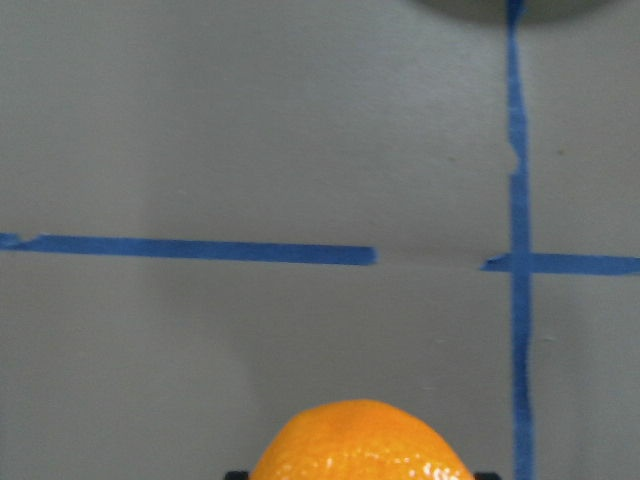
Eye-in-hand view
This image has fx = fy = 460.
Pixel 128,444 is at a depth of 239mm.
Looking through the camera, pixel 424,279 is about 237mm away.
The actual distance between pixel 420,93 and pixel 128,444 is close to 240mm.
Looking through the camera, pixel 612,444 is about 220mm away.
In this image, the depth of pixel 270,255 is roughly 244mm.
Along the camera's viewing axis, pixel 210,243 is 248mm out.
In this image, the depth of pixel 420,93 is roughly 248mm.
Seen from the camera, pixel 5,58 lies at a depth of 269mm.
